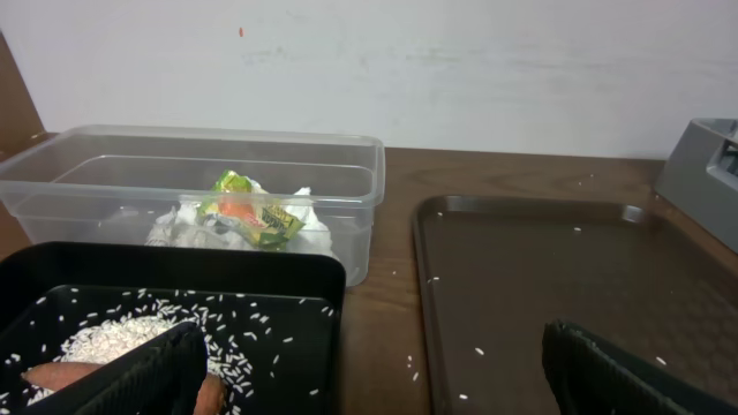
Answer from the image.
Query: Is the black tray at pixel (104,270) on the left or right of the gripper as seen in the photo?
(a) left
(b) right
Result: a
Query: Give the lateral move that would center the gripper on the carrot at pixel (52,376).
(a) left 19 centimeters
(b) right 19 centimeters
Result: a
Query: What's the remaining forward stroke to the carrot at pixel (52,376)?
(a) 32 centimeters
(b) 17 centimeters
(c) 9 centimeters
Result: c
Query: How far are the gripper fingertips from the brown tray at pixel (536,261)?
(a) 33 centimeters
(b) 17 centimeters
(c) 64 centimeters
Result: a
